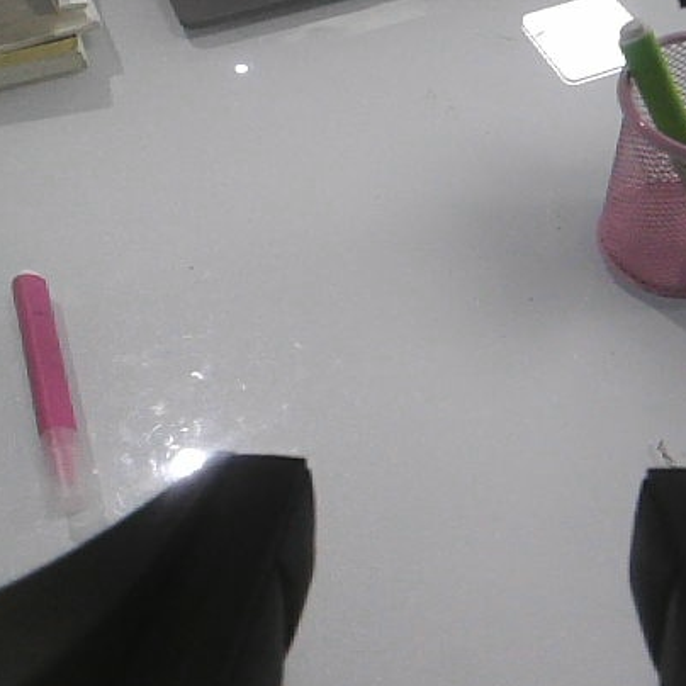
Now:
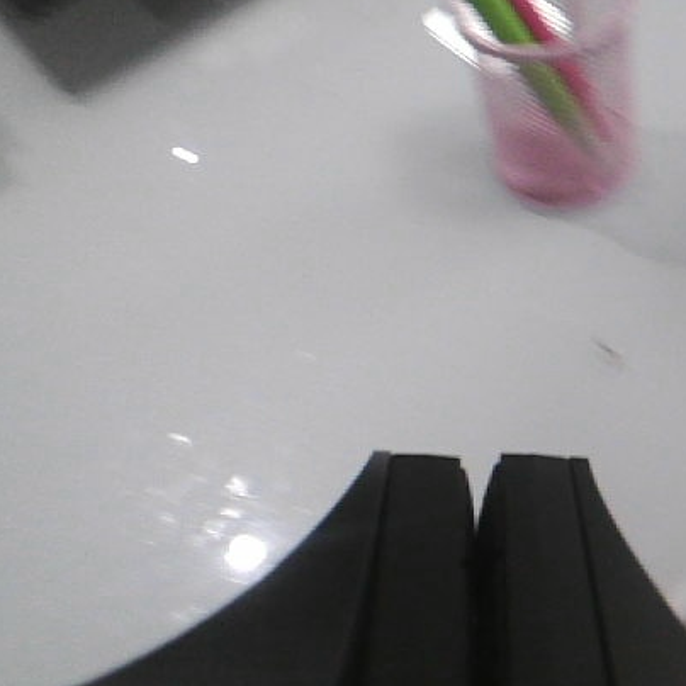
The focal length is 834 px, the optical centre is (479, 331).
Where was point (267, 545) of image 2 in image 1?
hidden
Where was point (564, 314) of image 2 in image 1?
[634, 408]
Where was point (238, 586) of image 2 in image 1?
hidden
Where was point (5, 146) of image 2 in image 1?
[111, 65]
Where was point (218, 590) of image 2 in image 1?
hidden
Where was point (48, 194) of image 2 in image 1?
[143, 128]
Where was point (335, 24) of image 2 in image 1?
[469, 33]
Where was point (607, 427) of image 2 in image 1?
hidden
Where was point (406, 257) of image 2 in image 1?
[488, 299]
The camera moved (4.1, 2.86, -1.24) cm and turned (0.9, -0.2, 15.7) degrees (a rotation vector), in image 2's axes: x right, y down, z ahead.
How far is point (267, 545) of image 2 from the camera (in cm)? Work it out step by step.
Match in image 1: hidden, so can't triangulate
Depth by eye: about 35.9 cm
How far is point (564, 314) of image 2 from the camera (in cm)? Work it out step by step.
Match in image 1: (634, 408)
Lens distortion: small
With the camera's turn undone = (634, 408) rotated by (-0.9, 0.2, -15.7) degrees = (654, 376)
Parallax in x = 654 - 564 = 90 px
Pixels from centre = 654 - 479 = 175 px
Depth = (focal length * move right - pixels from centre * move ahead) / parallax = (834 * 4.1 - 175 * (-1.24)) / 90 = (3419.4 - (-217)) / 90 = 3636.4 / 90 = 40.4 cm
